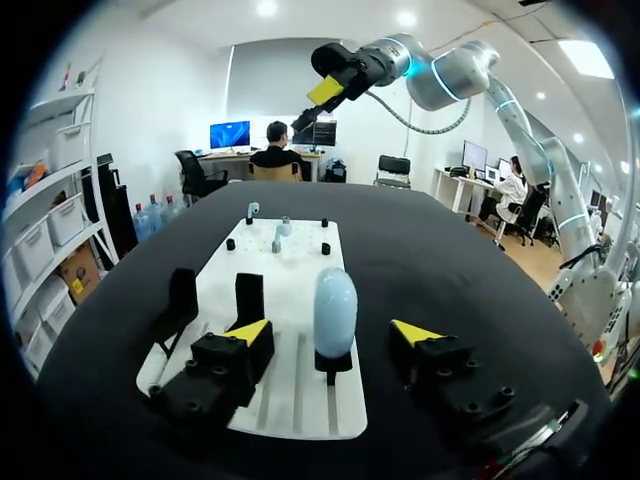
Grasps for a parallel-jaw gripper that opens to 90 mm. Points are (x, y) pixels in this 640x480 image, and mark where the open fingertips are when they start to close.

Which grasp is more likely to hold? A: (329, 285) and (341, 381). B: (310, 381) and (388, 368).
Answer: A

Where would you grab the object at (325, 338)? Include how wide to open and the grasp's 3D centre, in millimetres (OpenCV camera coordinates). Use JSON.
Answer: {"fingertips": [[293, 329], [370, 331]], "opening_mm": 44, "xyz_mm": [2, 49, 111]}

